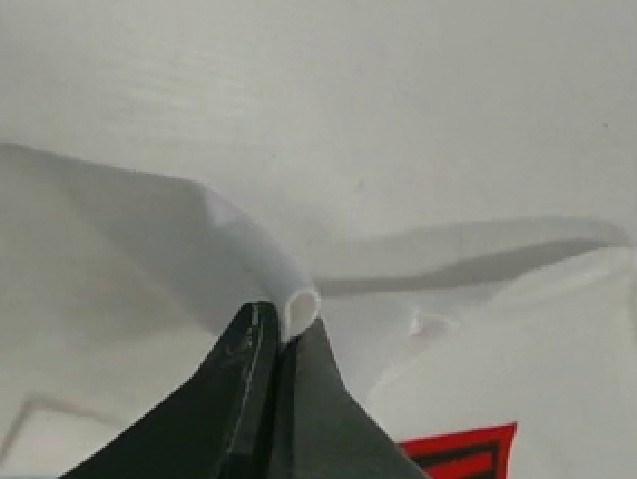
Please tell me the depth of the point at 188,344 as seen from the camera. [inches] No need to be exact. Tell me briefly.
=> Estimated at 14 inches.
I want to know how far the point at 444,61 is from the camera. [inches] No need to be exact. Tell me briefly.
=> Maybe 17 inches.
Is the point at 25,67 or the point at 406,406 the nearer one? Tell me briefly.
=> The point at 25,67 is closest.
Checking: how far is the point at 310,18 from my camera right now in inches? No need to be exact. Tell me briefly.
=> It's about 15 inches away.
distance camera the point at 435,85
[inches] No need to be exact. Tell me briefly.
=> About 17 inches from the camera.
